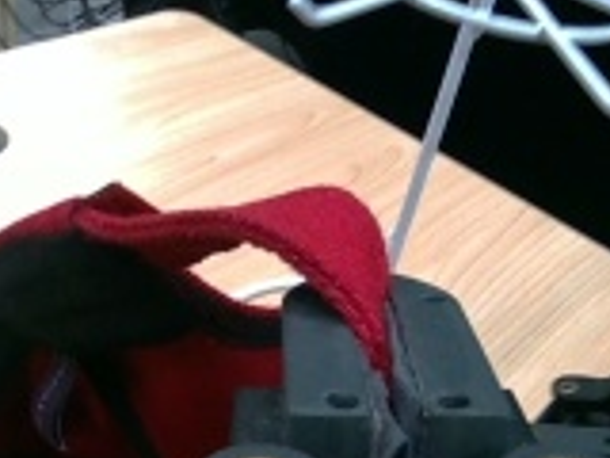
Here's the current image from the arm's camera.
| the point at <371, 349> depth (from camera) (centimeters) | 9.4 |
| the point at <89, 131> depth (from camera) (centimeters) | 52.0 |
| the point at <608, 284> depth (from camera) (centimeters) | 48.7 |
| the point at <184, 150> depth (from camera) (centimeters) | 52.1 |
| the point at <341, 349> depth (from camera) (centimeters) | 9.1 |
| the point at <211, 70> depth (from camera) (centimeters) | 61.4 |
| camera-to-point at <135, 234> distance (centimeters) | 10.7 |
| real distance the point at <608, 284> to the point at <184, 150> (centimeters) | 26.7 |
